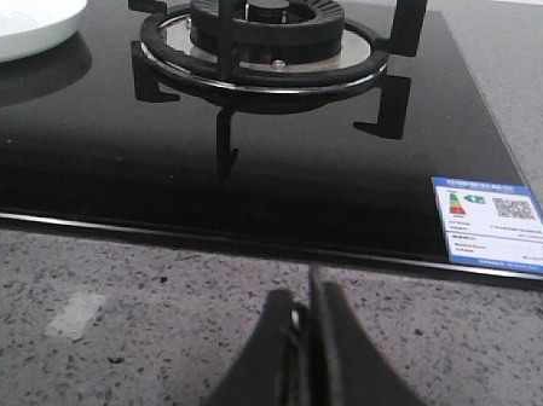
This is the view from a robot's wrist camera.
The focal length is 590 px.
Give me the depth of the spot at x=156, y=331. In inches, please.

That's 7.9 in.

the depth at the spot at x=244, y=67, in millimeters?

Close to 380 mm.

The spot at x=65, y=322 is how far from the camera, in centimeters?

The camera is 20.2 cm from the spot at x=65, y=322.

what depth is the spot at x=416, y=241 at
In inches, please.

It's roughly 9.5 in from the lens.

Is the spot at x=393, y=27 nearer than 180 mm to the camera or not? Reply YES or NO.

NO

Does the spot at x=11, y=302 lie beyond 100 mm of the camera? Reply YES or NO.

YES

